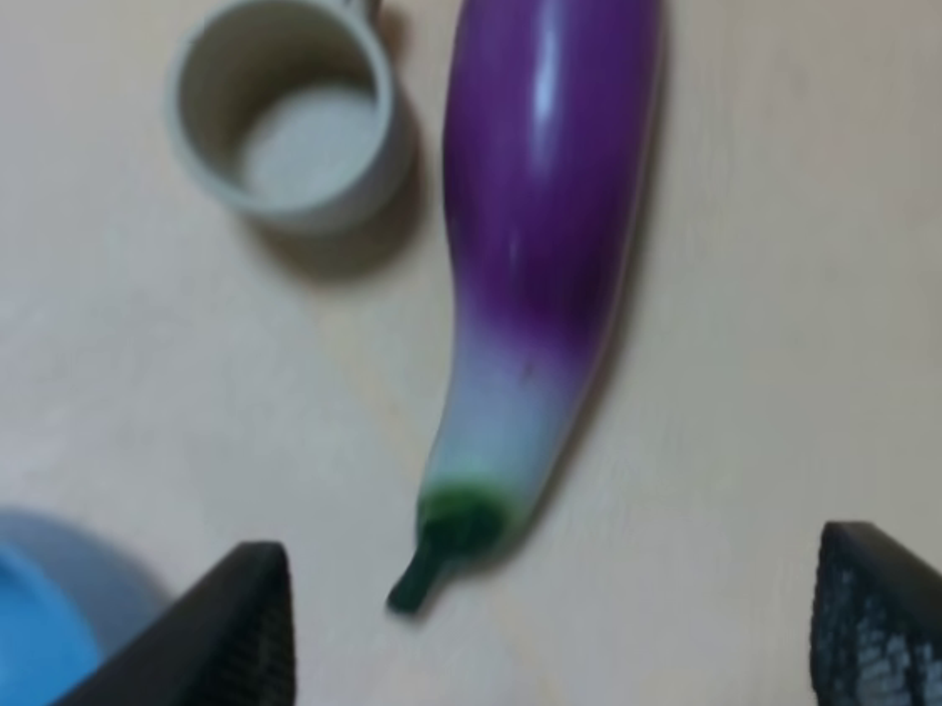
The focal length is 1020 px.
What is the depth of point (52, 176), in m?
0.277
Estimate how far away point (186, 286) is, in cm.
27.5
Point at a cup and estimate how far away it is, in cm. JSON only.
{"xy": [288, 112], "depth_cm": 27.4}
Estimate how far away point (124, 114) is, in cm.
27.7
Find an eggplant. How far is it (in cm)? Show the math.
Position in the image: (561, 24)
Edge pixels: (451, 265), (619, 285)
Size in pixels = √((619 − 451)² + (285 − 265)²) = 169 px
True size ≈ 4.1 cm
Depth = focal length × true size / size in pixels = 1020 × 4.1 / 169 = 24.7 cm
